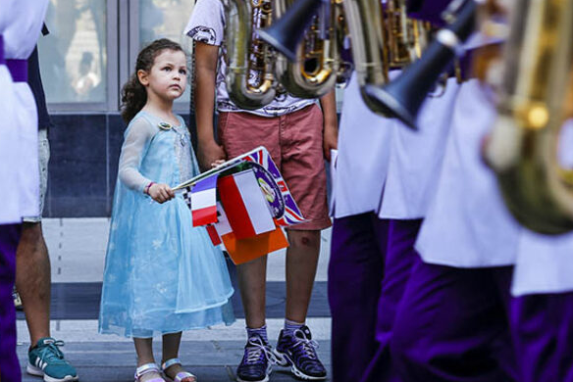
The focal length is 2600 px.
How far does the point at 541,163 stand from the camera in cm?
268

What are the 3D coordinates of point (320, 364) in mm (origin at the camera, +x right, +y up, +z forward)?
(132, -678, 10135)

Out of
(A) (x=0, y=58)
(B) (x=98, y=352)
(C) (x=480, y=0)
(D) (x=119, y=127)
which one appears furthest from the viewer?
(D) (x=119, y=127)

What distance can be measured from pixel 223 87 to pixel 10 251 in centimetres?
425

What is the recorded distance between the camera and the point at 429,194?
20.5 feet

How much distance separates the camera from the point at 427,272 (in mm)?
5628

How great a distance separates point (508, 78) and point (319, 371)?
740 cm

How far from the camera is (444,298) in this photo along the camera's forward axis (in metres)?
5.54

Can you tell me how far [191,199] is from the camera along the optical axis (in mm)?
8989

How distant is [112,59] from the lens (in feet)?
68.1

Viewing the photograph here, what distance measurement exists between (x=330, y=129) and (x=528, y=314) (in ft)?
19.6

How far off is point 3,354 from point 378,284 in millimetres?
1631

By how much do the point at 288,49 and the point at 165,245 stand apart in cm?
374

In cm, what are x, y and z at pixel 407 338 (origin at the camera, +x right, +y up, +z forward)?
(26, -32, 564)

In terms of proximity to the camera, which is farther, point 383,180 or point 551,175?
point 383,180

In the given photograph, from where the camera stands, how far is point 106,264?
965 cm

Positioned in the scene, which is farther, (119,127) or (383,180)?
(119,127)

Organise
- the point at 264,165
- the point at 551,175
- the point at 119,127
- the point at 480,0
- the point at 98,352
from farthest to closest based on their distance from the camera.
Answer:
the point at 119,127, the point at 98,352, the point at 264,165, the point at 480,0, the point at 551,175

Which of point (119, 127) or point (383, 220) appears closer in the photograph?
point (383, 220)

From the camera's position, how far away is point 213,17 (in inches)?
393

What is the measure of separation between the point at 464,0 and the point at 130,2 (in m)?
16.8

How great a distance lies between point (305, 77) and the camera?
7.13 m

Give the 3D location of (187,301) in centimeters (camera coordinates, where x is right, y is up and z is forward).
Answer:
(-35, -39, 931)
